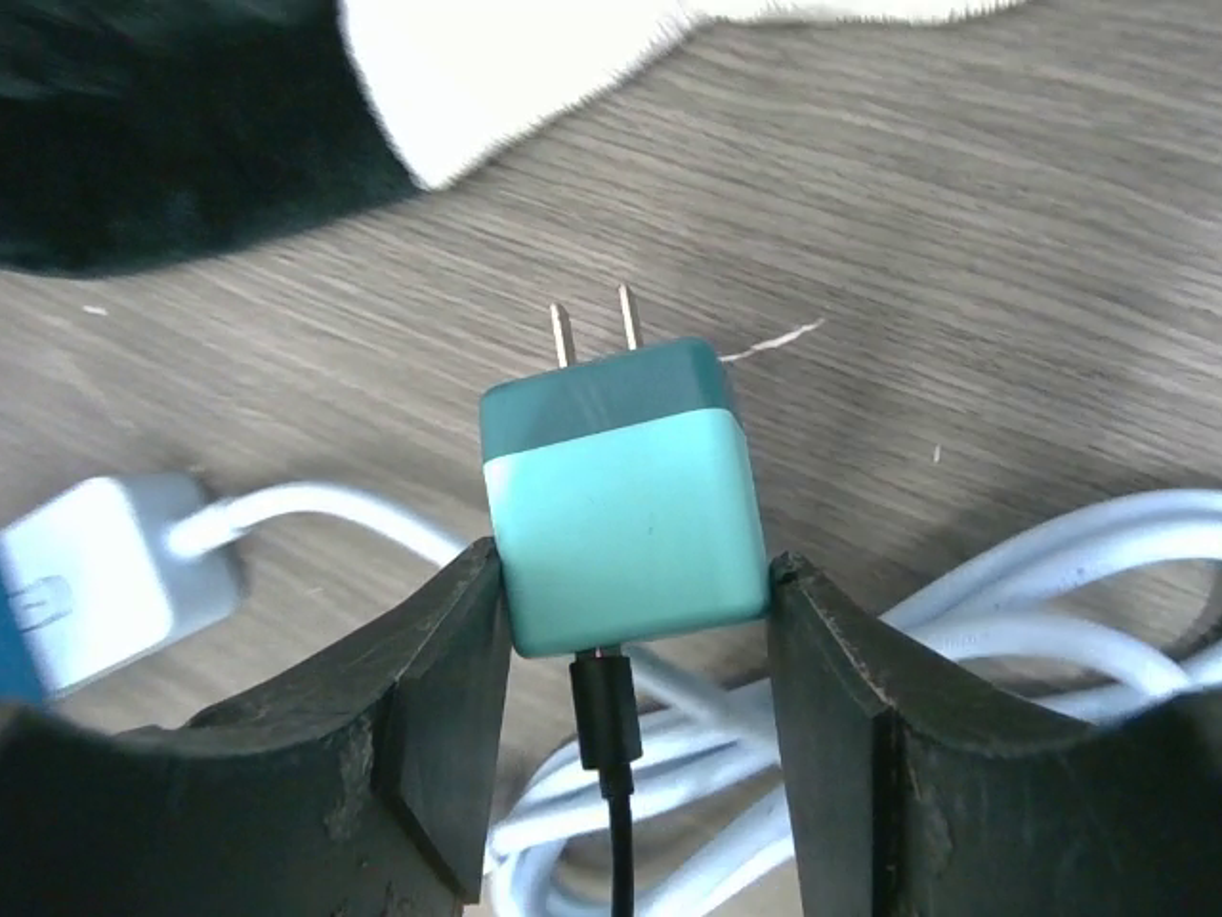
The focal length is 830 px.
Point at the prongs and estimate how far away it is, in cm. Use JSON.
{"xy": [631, 321], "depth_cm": 18.3}
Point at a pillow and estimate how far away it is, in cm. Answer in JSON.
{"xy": [86, 117], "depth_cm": 19.8}
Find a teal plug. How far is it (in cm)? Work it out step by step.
Position in the image: (625, 507)
Opposite edges: (597, 359), (648, 639)
Span in the image = sqrt((648 - 597)**2 + (639 - 359)**2) = 285 px
True span ~ 4.4 cm
Depth = focal length * true span / span in the image = 830 * 4.4 / 285 = 12.8 cm
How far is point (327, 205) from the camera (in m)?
0.190
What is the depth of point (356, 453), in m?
0.209
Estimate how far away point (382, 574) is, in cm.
21.0
